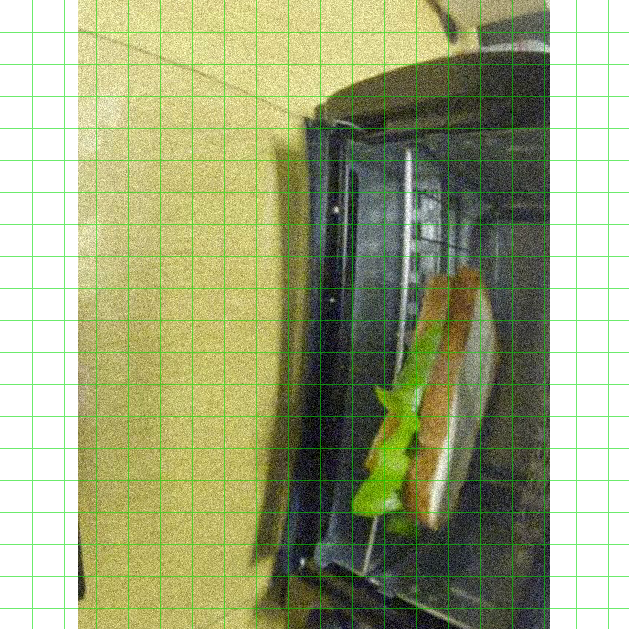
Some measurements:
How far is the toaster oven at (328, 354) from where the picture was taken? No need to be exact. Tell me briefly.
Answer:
About 27 centimeters from the camera.
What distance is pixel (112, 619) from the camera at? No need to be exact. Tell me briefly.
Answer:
Somewhere near 18 centimeters.
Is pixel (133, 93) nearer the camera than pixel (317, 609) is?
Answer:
Yes.
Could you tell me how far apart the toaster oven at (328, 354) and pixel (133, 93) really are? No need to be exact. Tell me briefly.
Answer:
Approximately 18 centimeters.
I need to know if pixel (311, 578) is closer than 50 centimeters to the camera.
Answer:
Yes.
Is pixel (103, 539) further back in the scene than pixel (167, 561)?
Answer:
No.
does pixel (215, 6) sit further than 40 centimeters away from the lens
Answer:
No.
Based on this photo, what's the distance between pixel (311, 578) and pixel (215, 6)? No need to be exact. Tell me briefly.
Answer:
Roughly 32 centimeters.
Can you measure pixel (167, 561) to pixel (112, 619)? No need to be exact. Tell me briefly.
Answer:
roughly 4 centimeters
